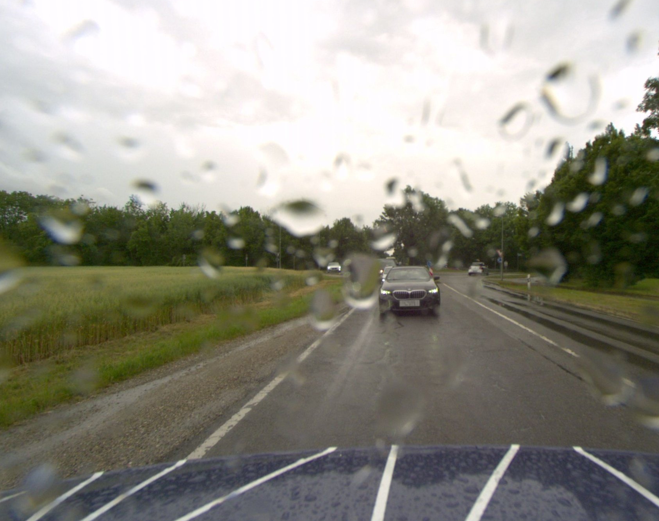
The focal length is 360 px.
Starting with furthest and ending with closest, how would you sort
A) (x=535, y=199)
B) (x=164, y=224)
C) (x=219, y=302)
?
(x=164, y=224) → (x=535, y=199) → (x=219, y=302)

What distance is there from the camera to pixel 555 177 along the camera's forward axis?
28.6 m

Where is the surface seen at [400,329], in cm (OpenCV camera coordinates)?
(180, 172, 859)

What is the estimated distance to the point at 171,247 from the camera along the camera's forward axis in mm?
75983

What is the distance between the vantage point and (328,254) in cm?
6879

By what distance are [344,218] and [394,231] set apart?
88.4 ft

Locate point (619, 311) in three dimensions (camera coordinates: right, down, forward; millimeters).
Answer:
(10014, 1768, 10584)

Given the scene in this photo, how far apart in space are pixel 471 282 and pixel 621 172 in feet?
42.5

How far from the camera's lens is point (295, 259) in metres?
71.4

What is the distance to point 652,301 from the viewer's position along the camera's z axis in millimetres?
13900

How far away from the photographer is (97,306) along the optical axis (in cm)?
998

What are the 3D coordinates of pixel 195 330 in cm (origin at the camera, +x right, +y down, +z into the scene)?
(-349, 193, 1053)

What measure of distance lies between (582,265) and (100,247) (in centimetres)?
8162

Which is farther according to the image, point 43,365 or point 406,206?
point 406,206

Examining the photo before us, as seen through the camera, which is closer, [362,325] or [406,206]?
[362,325]

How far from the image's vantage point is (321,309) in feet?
42.7

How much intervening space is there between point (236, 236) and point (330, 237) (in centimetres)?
1674

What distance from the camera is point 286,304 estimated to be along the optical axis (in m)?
15.6

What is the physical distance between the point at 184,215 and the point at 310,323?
6843cm

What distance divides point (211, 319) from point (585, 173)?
77.4ft

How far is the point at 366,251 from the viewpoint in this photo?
72.8 metres

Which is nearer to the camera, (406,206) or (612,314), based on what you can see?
(612,314)

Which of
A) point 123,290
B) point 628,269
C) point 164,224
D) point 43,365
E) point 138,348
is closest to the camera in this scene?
point 43,365
